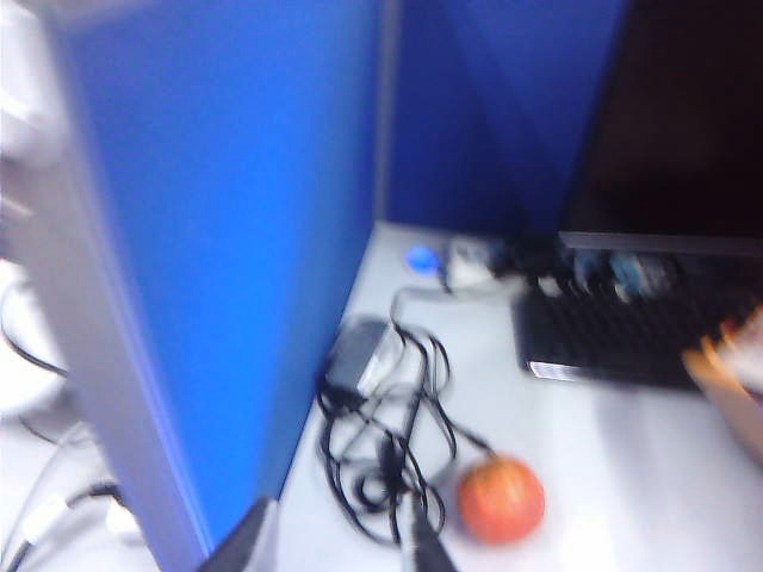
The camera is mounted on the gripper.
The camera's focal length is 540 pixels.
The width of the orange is 8 cm.
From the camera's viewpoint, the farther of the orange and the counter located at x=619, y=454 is the counter.
